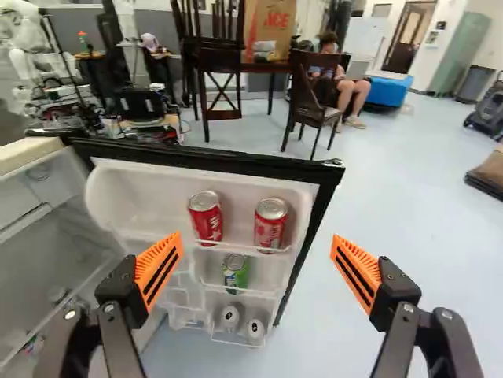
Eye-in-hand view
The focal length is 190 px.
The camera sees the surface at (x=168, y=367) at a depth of 68.1 cm.
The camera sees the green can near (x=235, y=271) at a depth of 42.7 cm.
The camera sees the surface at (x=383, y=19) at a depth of 541.7 cm.
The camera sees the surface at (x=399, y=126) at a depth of 294.8 cm.
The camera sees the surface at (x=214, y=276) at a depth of 48.0 cm.
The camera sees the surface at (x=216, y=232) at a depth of 35.1 cm.
